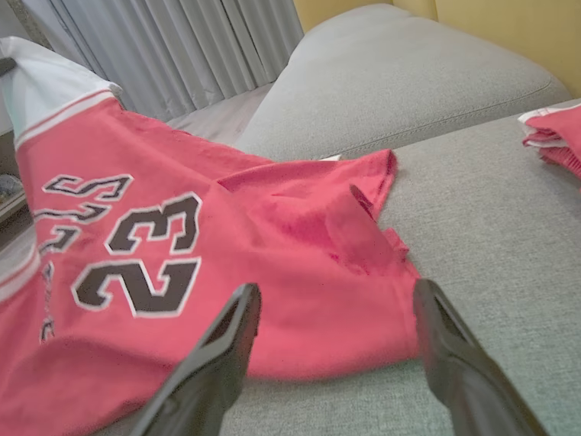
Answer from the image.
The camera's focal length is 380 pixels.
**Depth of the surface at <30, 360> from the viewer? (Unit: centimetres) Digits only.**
21.1

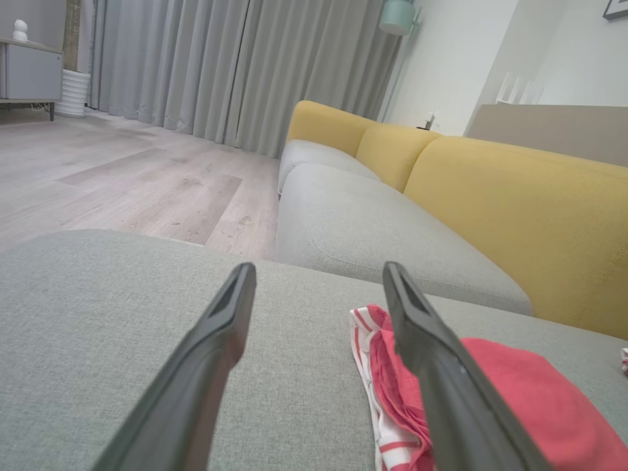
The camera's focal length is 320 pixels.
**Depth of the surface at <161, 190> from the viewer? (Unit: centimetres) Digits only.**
165.3

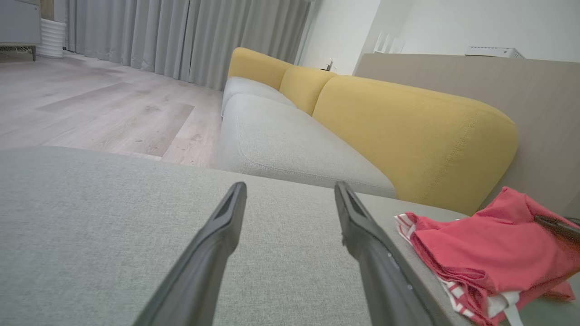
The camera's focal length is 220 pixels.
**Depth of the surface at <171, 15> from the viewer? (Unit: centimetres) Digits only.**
279.5

